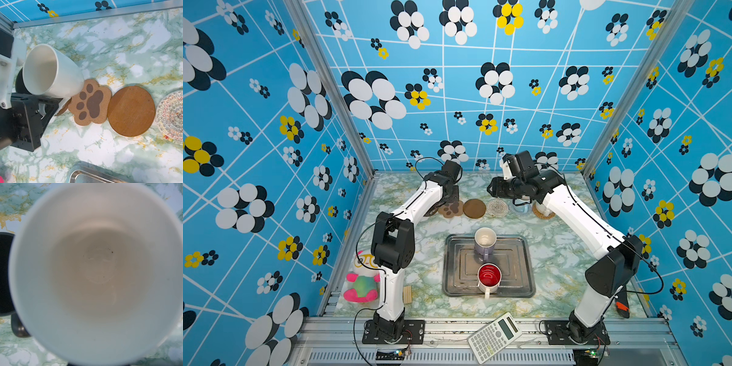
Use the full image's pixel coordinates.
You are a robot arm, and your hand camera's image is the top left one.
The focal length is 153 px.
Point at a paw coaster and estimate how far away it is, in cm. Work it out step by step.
Location: (90, 103)
Edges: (79, 125), (101, 86)
Apparent span = sqrt((101 - 79)**2 + (125 - 86)**2) = 45 px
Actual span ~ 11.0 cm
Distance = focal length * actual span / apparent span = 153 * 11.0 / 45 = 37.4 cm
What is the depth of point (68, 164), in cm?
39.6
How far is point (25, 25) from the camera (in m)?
0.57
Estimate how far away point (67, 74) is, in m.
0.27
